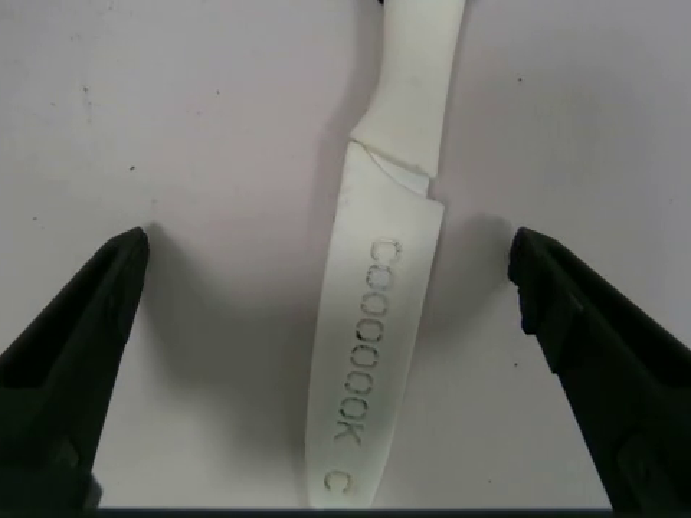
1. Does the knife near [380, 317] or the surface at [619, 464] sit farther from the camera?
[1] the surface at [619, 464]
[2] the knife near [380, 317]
2
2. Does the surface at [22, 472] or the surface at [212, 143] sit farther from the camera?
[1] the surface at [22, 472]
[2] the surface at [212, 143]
2
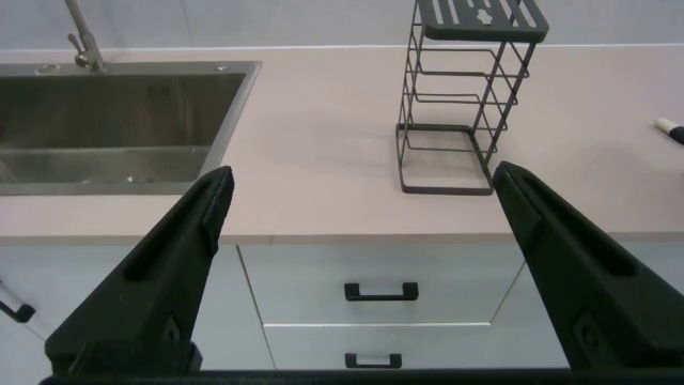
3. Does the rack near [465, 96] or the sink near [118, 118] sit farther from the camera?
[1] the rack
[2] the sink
2
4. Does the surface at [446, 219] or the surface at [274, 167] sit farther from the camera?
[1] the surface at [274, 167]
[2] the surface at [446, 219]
1
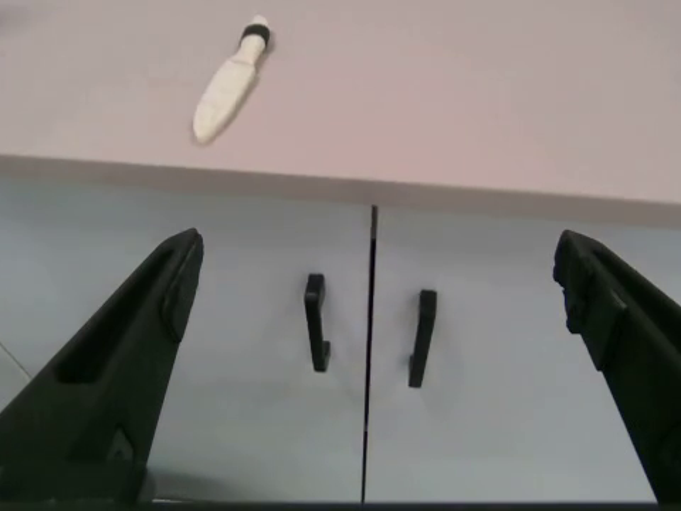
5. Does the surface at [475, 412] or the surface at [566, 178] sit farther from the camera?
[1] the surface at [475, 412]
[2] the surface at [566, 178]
1
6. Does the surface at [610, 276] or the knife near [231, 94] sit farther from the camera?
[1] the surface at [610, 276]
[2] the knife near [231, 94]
2
